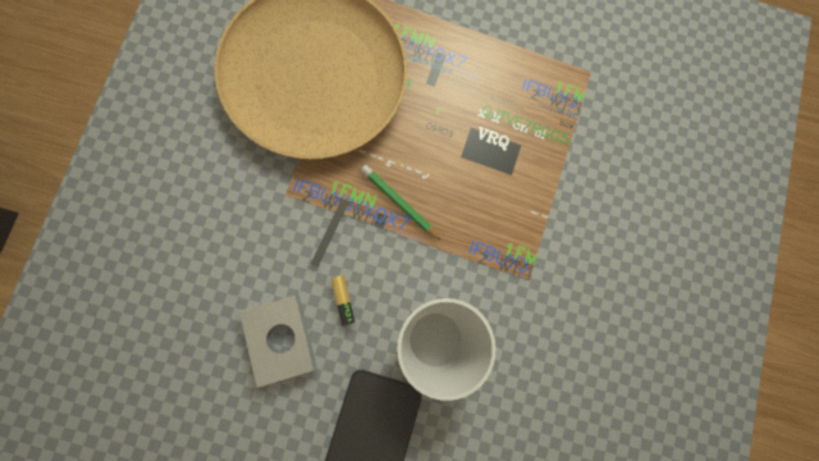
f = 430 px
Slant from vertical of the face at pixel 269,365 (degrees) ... 90
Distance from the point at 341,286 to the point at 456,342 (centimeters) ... 13
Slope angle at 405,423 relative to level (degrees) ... 1
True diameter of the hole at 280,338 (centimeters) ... 3
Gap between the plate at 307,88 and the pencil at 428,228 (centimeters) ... 2
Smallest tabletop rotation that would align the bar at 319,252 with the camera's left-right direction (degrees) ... 66
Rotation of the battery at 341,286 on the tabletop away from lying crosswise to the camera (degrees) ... 75
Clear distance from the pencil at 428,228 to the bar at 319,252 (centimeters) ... 3
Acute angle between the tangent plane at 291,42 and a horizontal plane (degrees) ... 0
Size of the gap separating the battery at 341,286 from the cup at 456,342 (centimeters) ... 5
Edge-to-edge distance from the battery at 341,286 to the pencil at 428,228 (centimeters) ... 9
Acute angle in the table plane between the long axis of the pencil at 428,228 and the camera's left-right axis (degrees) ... 43
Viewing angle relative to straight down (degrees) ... 10
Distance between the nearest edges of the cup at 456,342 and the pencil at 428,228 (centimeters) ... 7
